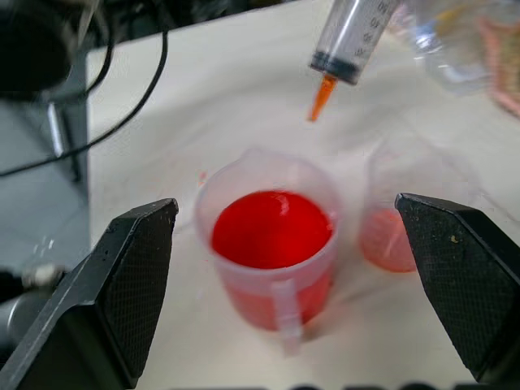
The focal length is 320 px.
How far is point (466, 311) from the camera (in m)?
0.070
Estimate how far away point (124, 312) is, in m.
0.063
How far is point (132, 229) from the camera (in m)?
0.071
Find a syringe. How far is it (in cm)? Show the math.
Location: (356, 22)
Edge pixels: (319, 40), (365, 65)
Span in pixels = √((365 - 319)² + (65 - 40)²) = 52 px
Physical span ≈ 3.6 cm
Distance = focal length · physical span / span in pixels = 320 · 3.6 / 52 = 22.2 cm
